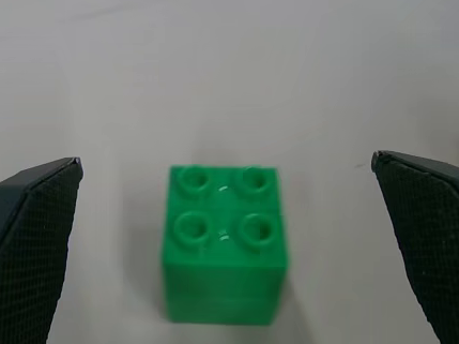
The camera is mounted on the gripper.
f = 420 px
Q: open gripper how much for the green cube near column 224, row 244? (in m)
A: 0.032m.
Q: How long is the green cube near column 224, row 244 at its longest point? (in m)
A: 0.049m.
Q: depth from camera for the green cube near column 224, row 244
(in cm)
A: 11.1cm.
